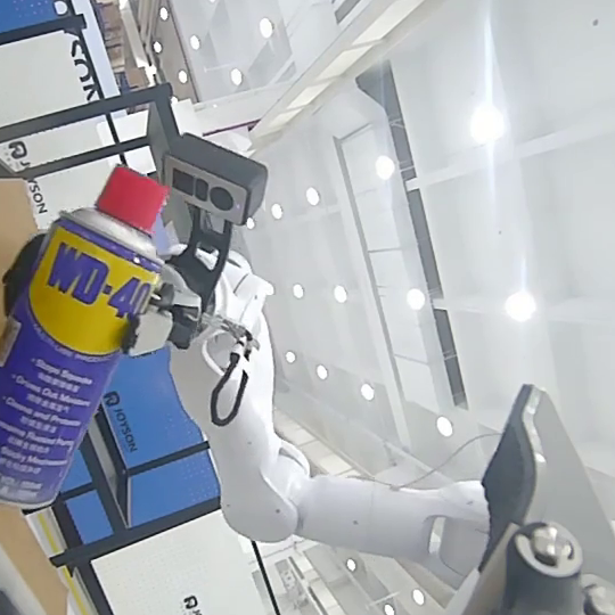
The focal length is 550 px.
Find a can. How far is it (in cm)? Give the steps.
Position in the image: (98, 269)
Edges: (11, 312), (118, 362)
Apparent span = √((118 - 11)² + (362 - 312)²) = 118 px
Physical span ≈ 5.9 cm
Depth = focal length × physical span / apparent span = 550 × 5.9 / 118 = 27.5 cm
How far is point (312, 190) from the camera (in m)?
7.260
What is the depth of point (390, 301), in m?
6.648
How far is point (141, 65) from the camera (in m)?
7.768
